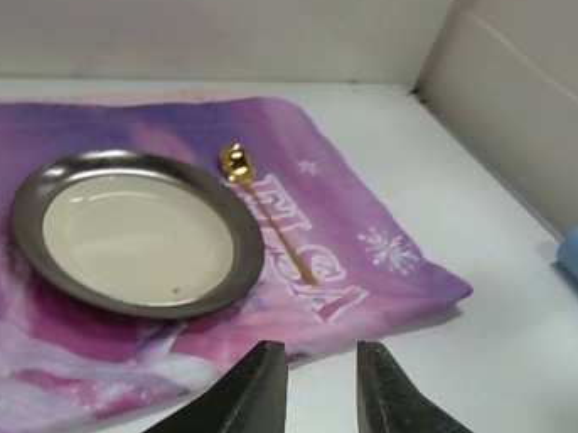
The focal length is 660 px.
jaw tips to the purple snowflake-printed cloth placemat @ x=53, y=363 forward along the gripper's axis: 18 cm
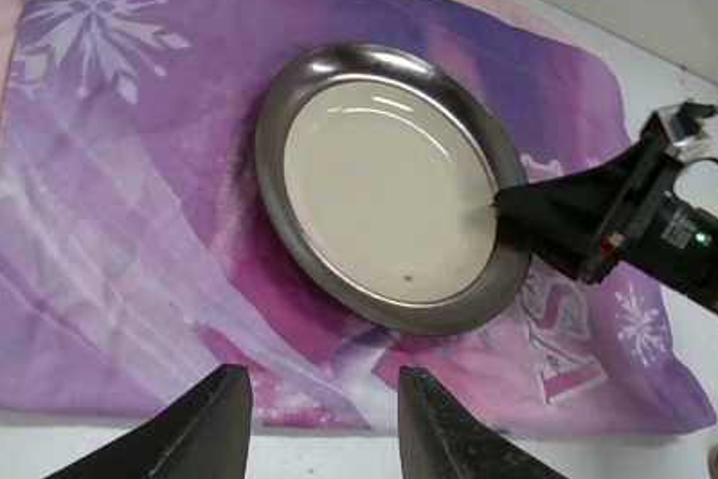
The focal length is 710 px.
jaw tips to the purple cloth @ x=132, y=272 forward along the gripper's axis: 18 cm
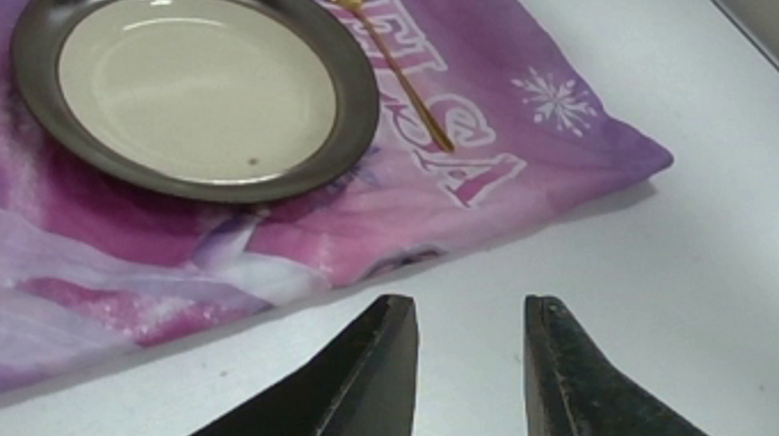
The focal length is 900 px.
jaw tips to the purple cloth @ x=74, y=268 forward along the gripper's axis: 19 cm
